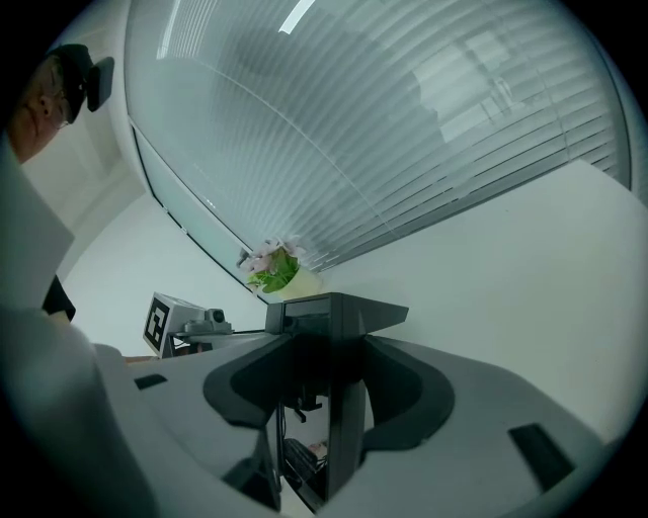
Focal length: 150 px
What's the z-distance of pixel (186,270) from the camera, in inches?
~43.8 inches
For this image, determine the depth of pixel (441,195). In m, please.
~0.218 metres
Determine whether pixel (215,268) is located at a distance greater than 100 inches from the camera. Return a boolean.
False
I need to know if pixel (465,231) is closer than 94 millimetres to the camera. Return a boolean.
False
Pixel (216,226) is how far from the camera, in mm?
~693 millimetres
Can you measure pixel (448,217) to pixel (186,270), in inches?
~68.4 inches
